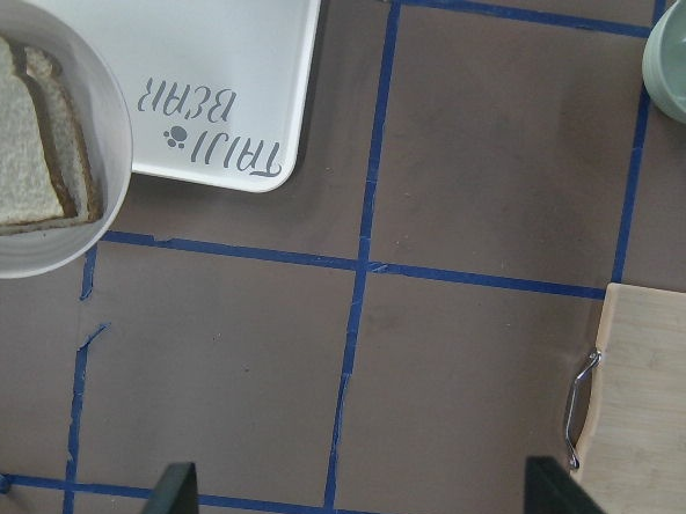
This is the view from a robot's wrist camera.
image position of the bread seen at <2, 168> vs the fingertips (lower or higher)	higher
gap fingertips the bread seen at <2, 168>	29.9cm
